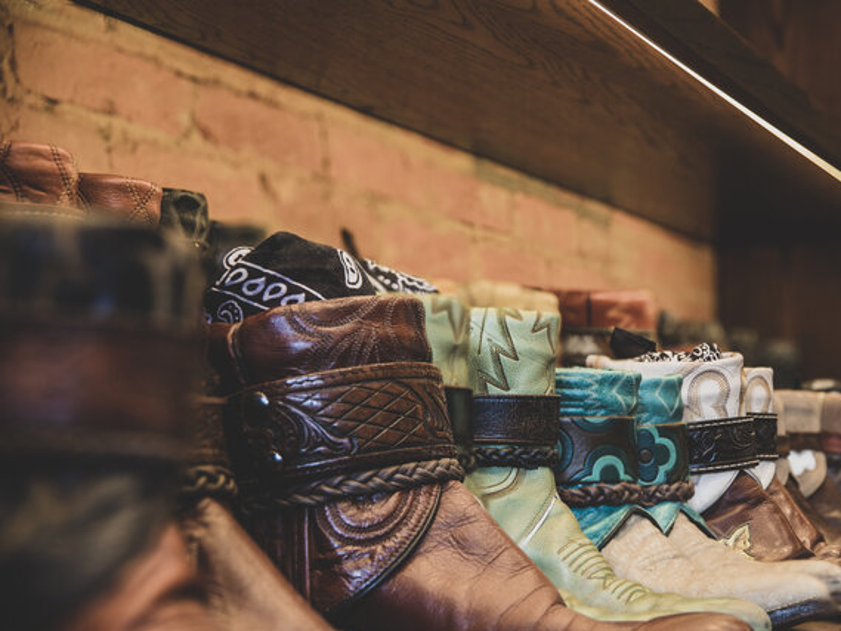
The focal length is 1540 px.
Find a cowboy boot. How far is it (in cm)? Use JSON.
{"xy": [421, 517], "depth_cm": 82.7}
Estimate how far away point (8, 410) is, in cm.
56.4
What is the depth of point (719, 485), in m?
1.126
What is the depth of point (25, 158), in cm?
80.3
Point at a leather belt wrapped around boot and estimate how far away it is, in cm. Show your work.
Pixel: (343, 433)
Edges: (237, 448), (447, 421)
Size in the image = √((447 - 237)² + (448 - 421)²) = 212 px
Physical size ≈ 11.1 cm
Depth = focal length × physical size / size in the image = 1540 × 11.1 / 212 = 80.6 cm
